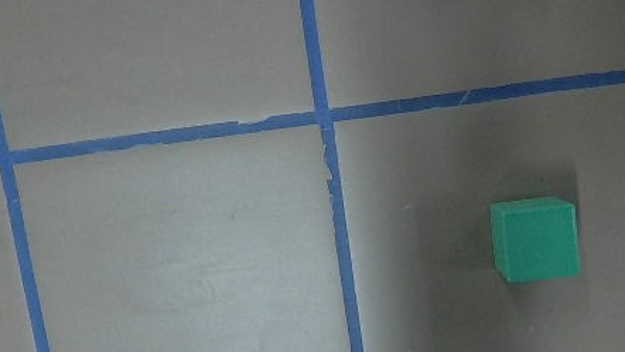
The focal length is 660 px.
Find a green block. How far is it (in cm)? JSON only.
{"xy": [535, 238], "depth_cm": 43.9}
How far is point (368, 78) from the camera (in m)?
0.474
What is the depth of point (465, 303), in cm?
49.9
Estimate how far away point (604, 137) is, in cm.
47.9
